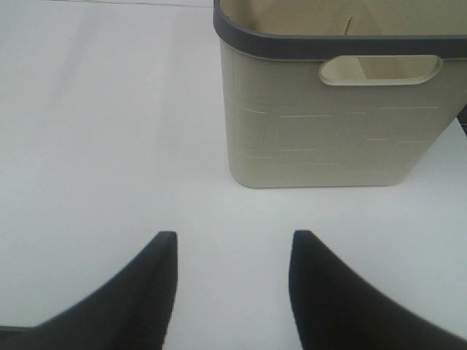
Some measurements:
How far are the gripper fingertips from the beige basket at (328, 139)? approximately 220 mm
